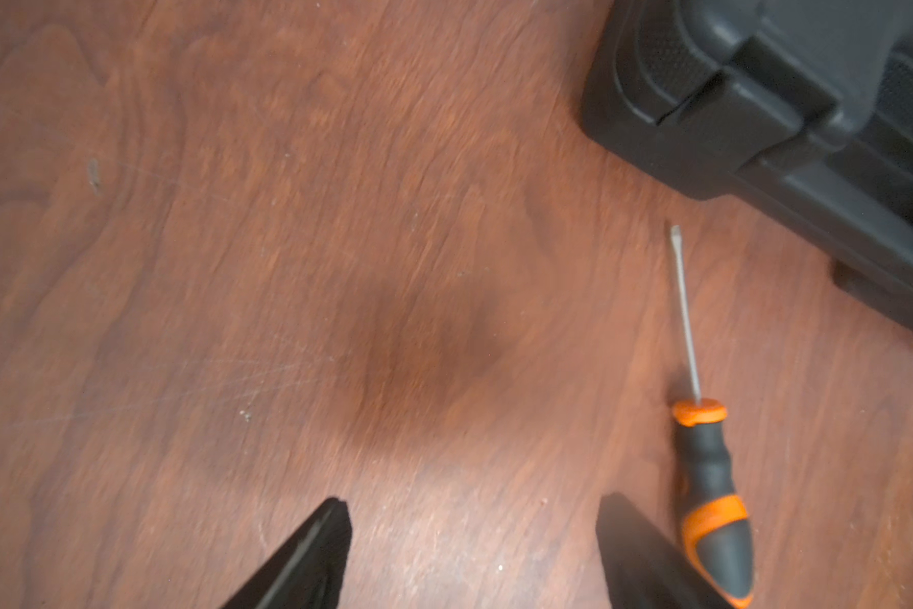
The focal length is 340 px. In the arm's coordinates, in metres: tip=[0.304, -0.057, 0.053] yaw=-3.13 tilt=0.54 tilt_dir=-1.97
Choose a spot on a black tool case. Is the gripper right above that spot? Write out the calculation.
Black tool case: at (802, 105)
Spot straight below the gripper: (452, 450)
Offset right in the picture: about 0.094 m
Offset up in the picture: about 0.107 m
Picture right, in the arm's axes = (cos(yaw), sin(yaw)) = (cos(-3.13), sin(-3.13)) = (-1.000, -0.012)
Picture up, in the arm's axes = (-sin(yaw), cos(yaw)) = (0.012, -1.000)
Move = offset right * picture right + offset up * picture up = 0.094 * (-1.000, -0.012) + 0.107 * (0.012, -1.000) = (-0.093, -0.108) m
Target = tip + move = (0.304, -0.057) + (-0.093, -0.108) = (0.211, -0.165) m
Length of the move = sqrt((-0.093)^2 + (-0.108)^2) = 0.143 m
Lined up (within 0.02 m)? 0.143 >= 0.02, so no
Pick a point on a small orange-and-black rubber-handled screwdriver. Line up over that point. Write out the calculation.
Small orange-and-black rubber-handled screwdriver: at (717, 539)
Spot straight below the gripper: (452, 450)
Offset right in the picture: about 0.108 m
Offset up in the picture: about -0.036 m
Picture right, in the arm's axes = (cos(yaw), sin(yaw)) = (cos(-3.13), sin(-3.13)) = (-1.000, -0.012)
Picture up, in the arm's axes = (-sin(yaw), cos(yaw)) = (0.012, -1.000)
Move = offset right * picture right + offset up * picture up = 0.108 * (-1.000, -0.012) + (-0.036) * (0.012, -1.000) = (-0.108, 0.035) m
Target = tip + move = (0.304, -0.057) + (-0.108, 0.035) = (0.196, -0.022) m
Length of the move = sqrt((-0.108)^2 + 0.035^2) = 0.114 m
Lined up before the move (within 0.02 m)? 0.114 >= 0.02, so no
